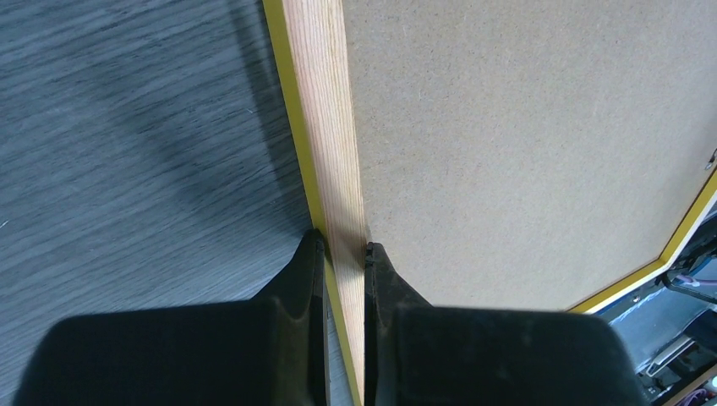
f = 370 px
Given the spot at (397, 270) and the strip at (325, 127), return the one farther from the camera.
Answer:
The spot at (397, 270).
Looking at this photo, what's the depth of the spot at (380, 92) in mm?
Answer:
About 127 millimetres from the camera.
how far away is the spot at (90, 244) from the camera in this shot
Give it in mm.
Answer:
Roughly 113 millimetres from the viewpoint.
